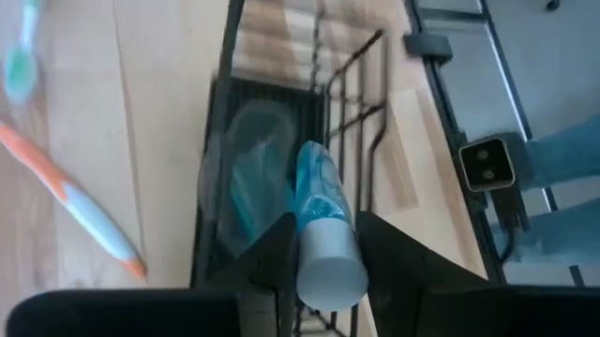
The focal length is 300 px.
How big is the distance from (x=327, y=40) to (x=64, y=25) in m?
0.201

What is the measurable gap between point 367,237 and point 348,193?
0.527 feet

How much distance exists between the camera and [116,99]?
0.676 feet

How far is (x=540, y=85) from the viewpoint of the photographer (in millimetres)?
1789

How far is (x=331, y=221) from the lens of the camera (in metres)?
0.095

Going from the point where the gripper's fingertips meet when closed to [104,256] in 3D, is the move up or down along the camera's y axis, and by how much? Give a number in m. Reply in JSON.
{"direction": "down", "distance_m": 0.033}

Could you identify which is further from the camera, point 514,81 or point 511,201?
point 514,81

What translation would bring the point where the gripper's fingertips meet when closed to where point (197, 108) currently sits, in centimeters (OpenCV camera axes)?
(-8.7, -6.6, 11.4)

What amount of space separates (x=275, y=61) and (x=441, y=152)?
17.7 cm

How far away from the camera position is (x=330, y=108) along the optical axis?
261mm

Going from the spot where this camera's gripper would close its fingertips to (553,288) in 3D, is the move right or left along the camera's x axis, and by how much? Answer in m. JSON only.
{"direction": "right", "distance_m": 0.020}

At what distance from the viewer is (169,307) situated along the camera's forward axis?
35 millimetres

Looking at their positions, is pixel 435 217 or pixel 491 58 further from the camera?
pixel 491 58

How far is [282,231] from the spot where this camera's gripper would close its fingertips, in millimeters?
27

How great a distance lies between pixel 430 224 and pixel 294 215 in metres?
0.205

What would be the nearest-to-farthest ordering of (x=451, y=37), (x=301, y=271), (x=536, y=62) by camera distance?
(x=301, y=271)
(x=451, y=37)
(x=536, y=62)

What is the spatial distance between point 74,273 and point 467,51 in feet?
6.374

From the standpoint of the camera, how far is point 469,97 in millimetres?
1570

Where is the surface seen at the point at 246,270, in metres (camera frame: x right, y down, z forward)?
(-0.012, 0.021, 0.065)

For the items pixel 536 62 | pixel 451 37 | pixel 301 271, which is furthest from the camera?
pixel 536 62

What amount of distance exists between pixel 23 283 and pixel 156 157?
9.9cm

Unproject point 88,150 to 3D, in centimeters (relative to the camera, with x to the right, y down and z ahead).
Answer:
(-13.7, -1.4, 19.3)

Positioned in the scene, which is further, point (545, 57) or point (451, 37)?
point (545, 57)

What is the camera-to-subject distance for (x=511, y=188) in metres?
0.258

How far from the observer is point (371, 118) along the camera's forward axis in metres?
0.274

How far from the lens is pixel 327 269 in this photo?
81 mm

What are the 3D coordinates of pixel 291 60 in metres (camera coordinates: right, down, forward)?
(-0.009, -0.096, 0.261)
